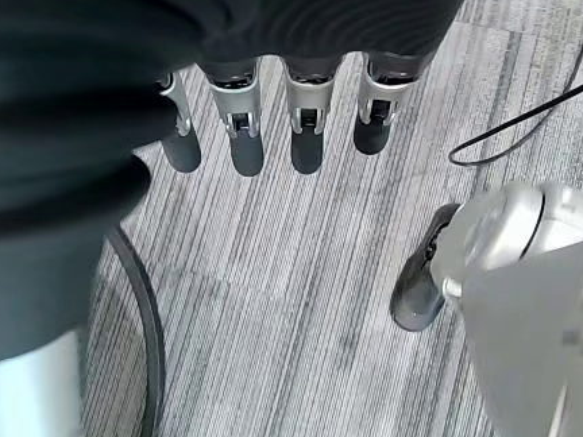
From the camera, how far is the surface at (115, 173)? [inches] Around 2.7 in
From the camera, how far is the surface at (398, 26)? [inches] Around 4.0 in
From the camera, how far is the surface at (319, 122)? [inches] Around 6.9 in
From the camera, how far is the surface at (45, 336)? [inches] Around 3.1 in
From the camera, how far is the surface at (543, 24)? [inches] Around 23.5 in
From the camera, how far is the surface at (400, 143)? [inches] Around 23.7 in
